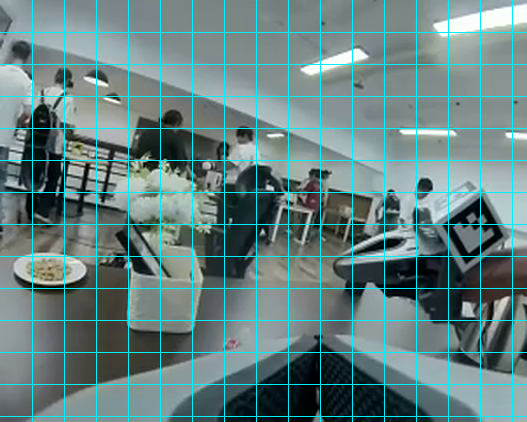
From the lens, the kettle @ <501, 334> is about 40.7 cm away.
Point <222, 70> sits 423.0 cm from the camera.
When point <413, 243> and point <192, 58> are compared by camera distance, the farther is point <192, 58>.
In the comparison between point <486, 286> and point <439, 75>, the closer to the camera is point <486, 286>.
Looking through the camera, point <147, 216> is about 44.7 cm away.
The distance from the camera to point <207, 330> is 48.2 cm.
